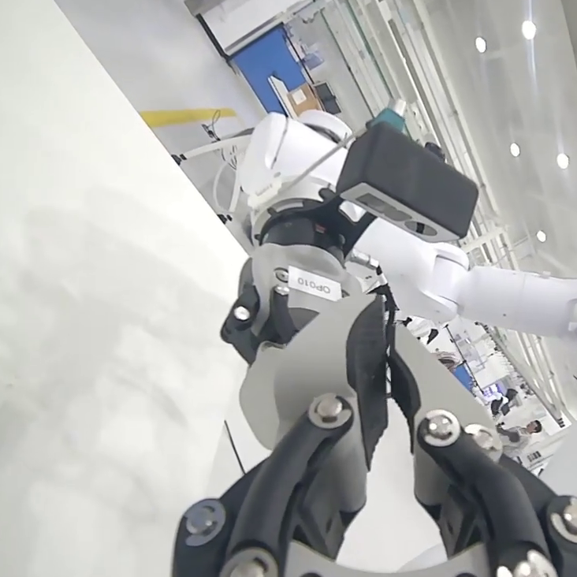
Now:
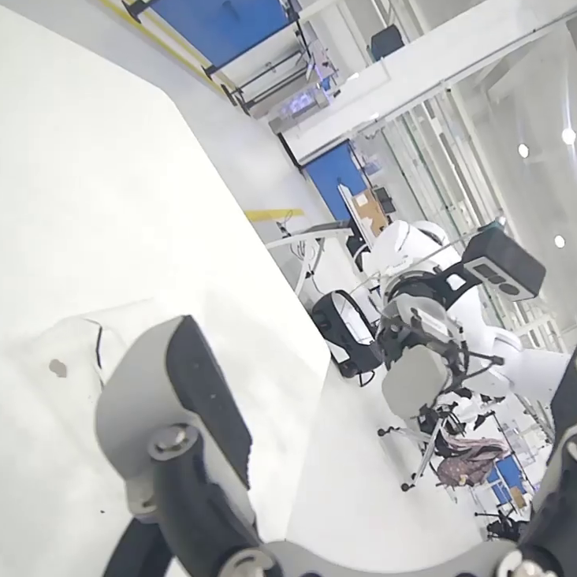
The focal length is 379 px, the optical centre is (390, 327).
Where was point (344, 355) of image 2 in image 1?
hidden
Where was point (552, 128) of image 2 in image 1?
[512, 20]
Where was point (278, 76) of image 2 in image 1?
out of view
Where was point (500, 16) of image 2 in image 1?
out of view
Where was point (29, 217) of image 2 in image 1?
out of view
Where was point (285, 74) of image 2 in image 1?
out of view
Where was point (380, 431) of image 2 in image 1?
hidden
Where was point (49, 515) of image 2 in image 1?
out of view
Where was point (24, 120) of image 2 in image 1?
out of view
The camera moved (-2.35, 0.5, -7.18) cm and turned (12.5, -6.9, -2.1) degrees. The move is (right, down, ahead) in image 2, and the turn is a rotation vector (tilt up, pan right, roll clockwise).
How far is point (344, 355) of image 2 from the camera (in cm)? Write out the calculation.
Same point in image 1: hidden, so can't triangulate
Estimated depth ~ 290.1 cm
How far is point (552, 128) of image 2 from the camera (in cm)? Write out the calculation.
Same point in image 1: (512, 20)
Lens distortion: too large to triangulate
Estimated depth ~ 475.8 cm
